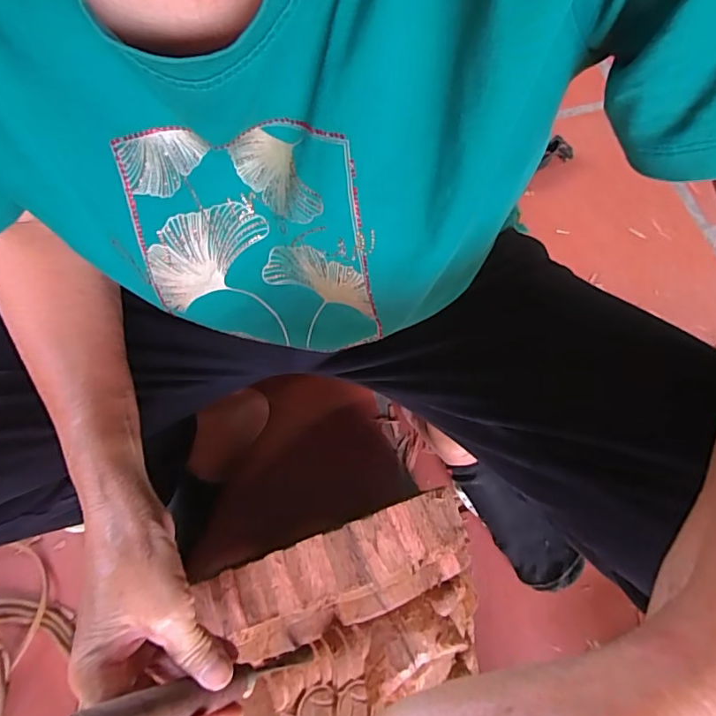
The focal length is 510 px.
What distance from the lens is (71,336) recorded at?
1.036 feet

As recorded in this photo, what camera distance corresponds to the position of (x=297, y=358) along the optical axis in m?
0.42

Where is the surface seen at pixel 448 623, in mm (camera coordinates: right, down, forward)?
(69, 201, 403)

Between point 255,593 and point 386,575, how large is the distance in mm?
94

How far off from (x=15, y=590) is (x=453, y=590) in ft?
1.55

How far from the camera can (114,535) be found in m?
0.28

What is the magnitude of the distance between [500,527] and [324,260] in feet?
1.36

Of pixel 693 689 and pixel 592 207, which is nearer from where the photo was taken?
pixel 693 689

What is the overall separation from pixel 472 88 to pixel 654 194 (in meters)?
0.70

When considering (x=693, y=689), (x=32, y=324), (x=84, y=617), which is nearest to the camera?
(x=693, y=689)

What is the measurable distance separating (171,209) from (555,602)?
559mm

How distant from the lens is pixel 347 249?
250 millimetres

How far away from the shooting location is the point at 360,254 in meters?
0.25

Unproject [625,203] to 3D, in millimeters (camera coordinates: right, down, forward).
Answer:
(393, -229, 735)

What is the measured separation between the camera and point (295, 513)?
1.987 ft

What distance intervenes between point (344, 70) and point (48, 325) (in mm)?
246

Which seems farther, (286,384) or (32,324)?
(286,384)

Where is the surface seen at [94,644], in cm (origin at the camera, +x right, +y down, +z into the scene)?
(-13.4, 14.5, 26.8)

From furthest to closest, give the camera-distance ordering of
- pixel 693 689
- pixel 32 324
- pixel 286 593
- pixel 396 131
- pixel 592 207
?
pixel 592 207 → pixel 286 593 → pixel 32 324 → pixel 396 131 → pixel 693 689

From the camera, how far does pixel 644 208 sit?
0.73 m

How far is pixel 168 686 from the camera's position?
0.903 ft

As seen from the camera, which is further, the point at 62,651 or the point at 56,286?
the point at 62,651

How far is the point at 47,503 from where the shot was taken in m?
0.37
